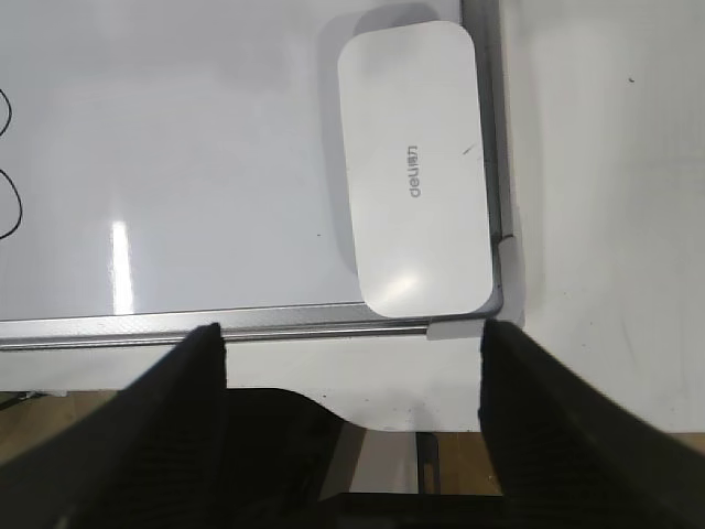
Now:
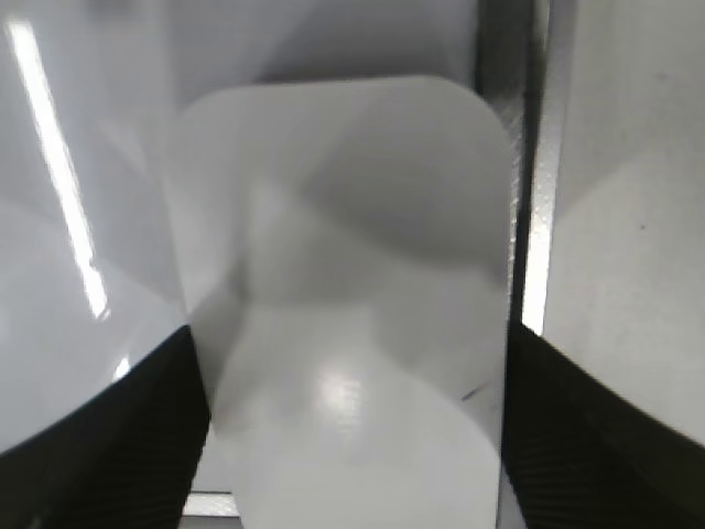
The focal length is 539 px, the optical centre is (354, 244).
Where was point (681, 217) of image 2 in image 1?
[586, 126]
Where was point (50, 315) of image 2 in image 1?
[258, 198]
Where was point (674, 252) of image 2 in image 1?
[588, 147]
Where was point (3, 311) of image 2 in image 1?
[234, 196]
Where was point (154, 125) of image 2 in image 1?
[329, 88]
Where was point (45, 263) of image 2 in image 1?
[263, 166]
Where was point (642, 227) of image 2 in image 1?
[567, 133]
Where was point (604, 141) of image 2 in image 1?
[539, 89]
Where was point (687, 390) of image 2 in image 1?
[620, 239]
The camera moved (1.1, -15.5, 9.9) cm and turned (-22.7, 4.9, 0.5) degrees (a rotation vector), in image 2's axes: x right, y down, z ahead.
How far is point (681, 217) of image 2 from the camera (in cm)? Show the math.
In image 1: (586, 126)
Lens distortion: small
Corrected for the turn = (586, 126) rotated by (22.7, -4.9, -0.5) degrees = (568, -127)
Shift in y = -127 - 217 = -344 px
Pixels from centre = -127 - 244 = -371 px
Depth = (focal length * move down - pixels from centre * move ahead) / shift = (539 * (-15.5) - (-371) * 9.9) / (-344) = (-8354.5 - (-3672.9)) / (-344) = -4681.6 / (-344) = 13.6 cm
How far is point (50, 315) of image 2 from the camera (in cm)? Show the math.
In image 1: (258, 198)
Lens distortion: small
Corrected for the turn = (258, 198) rotated by (22.7, -4.9, -0.5) degrees = (192, -40)
Shift in y = -40 - 315 = -355 px
Pixels from centre = -40 - 244 = -284 px
Depth = (focal length * move down - pixels from centre * move ahead) / shift = (539 * (-15.5) - (-284) * 9.9) / (-355) = (-8354.5 - (-2811.6)) / (-355) = -5542.9 / (-355) = 15.6 cm
